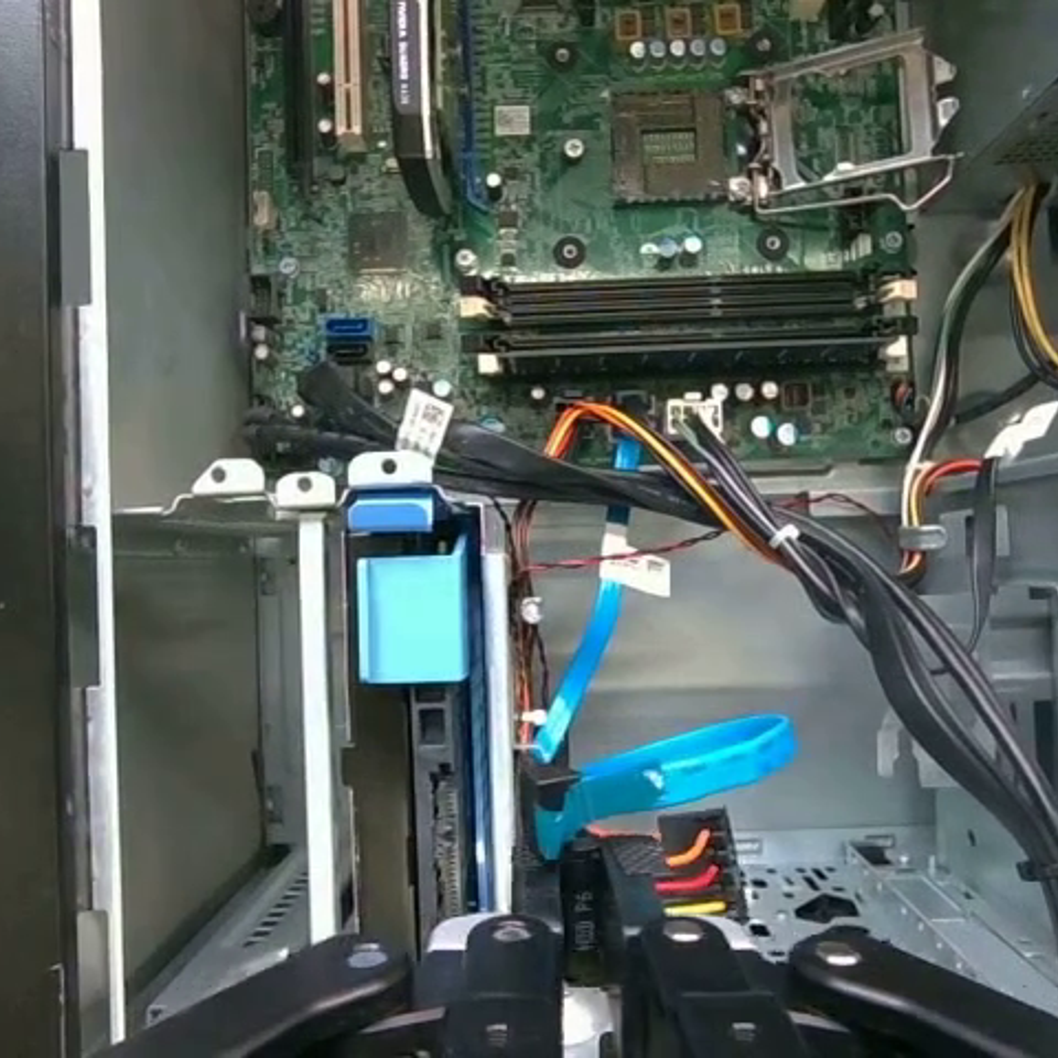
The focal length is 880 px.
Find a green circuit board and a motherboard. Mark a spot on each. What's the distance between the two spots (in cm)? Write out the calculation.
Green circuit board: pixel (545, 76), depth ≈ 32.5 cm
Motherboard: pixel (508, 221), depth ≈ 32.3 cm
Gap across the image ≈ 5.8 cm
Depth gap = 32.5 - 32.3 = 0.2 cm
Distance = √(gap across the image² + depth gap²) = √(5.8² + 0.2²) = 5.8 cm
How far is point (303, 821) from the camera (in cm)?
33.4
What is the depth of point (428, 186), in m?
0.275
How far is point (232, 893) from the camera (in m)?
0.279
